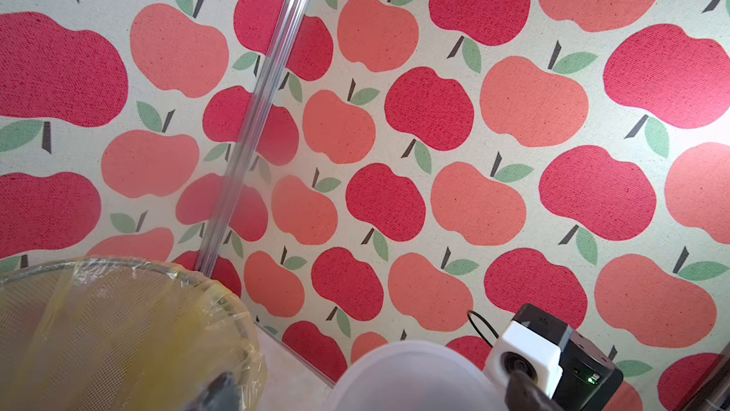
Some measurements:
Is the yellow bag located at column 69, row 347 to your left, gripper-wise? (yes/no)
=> yes
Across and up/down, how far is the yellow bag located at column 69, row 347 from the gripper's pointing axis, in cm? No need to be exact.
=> Move the gripper 33 centimetres to the left and 20 centimetres down.
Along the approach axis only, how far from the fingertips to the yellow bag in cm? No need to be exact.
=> Around 18 centimetres to go.
